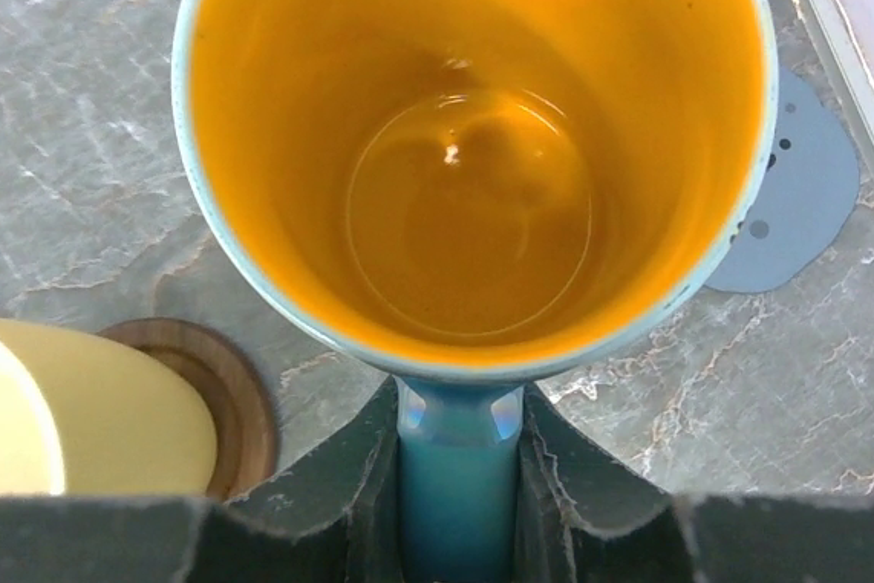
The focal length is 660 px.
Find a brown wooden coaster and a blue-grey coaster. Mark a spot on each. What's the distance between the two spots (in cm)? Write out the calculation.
Brown wooden coaster: at (175, 340), depth ~ 23.8 cm
Blue-grey coaster: at (805, 201), depth ~ 24.0 cm
Offset across the image ~ 23.4 cm
Depth offset = 24.0 - 23.8 = 0.2 cm
Straight-line distance = sqrt(offset across the image**2 + depth offset**2) = sqrt(23.4**2 + 0.2**2) = 23.4 cm
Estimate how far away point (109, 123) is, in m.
0.255
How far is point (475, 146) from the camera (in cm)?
14.0
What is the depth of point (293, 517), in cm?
7.0
